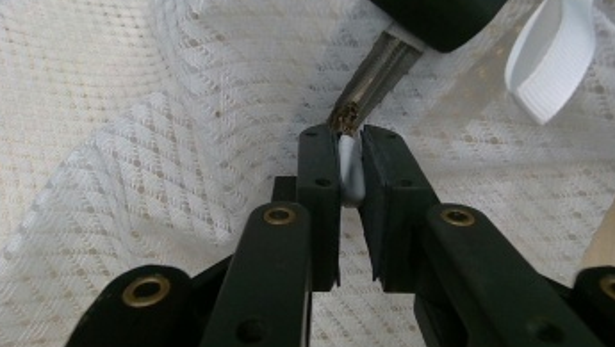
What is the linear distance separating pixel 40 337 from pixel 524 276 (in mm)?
144

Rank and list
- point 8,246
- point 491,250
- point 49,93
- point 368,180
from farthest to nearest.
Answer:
point 49,93 → point 8,246 → point 368,180 → point 491,250

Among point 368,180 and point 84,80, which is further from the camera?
point 84,80

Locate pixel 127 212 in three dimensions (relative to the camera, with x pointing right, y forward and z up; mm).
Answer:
(-67, 147, -14)

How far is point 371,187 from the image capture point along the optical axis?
0.10m

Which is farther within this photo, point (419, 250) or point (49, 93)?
point (49, 93)

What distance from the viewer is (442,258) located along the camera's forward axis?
0.07m

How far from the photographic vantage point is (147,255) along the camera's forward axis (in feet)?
0.48

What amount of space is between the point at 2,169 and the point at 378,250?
0.15m

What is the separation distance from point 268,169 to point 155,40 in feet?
0.29

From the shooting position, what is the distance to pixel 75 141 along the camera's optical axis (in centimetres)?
16.0

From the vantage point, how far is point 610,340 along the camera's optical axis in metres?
0.05

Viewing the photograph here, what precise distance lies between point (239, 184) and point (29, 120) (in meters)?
0.09

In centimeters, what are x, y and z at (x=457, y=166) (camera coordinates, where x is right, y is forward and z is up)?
(6.0, 15.3, 0.3)

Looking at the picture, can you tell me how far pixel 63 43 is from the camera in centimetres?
18.2

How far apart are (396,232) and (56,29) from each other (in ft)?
0.63

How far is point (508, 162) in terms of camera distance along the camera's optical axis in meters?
0.15

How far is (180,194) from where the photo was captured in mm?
149

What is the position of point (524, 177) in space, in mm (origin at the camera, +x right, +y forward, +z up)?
(89, 155, -1)

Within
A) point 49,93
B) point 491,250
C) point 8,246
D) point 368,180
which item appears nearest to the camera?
point 491,250

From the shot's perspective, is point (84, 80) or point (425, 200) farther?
point (84, 80)

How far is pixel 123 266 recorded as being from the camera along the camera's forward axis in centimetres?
14.2

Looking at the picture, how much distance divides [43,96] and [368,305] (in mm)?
160
